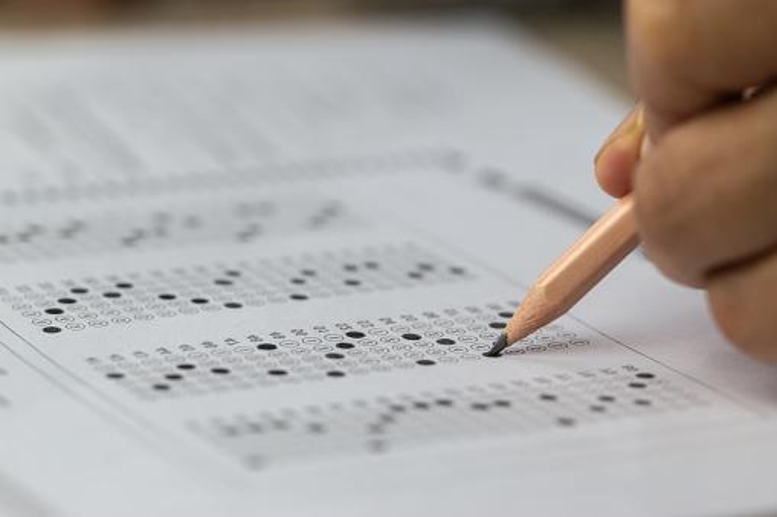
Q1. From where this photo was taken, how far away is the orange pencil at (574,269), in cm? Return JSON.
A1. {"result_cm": 41.8}

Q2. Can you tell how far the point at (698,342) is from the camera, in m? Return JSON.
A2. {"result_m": 0.432}

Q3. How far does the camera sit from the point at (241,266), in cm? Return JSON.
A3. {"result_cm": 46.6}

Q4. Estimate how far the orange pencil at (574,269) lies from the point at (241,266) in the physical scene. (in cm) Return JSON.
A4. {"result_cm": 7.4}

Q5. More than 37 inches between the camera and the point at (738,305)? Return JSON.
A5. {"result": false}

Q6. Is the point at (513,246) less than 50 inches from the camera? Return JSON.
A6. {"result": true}

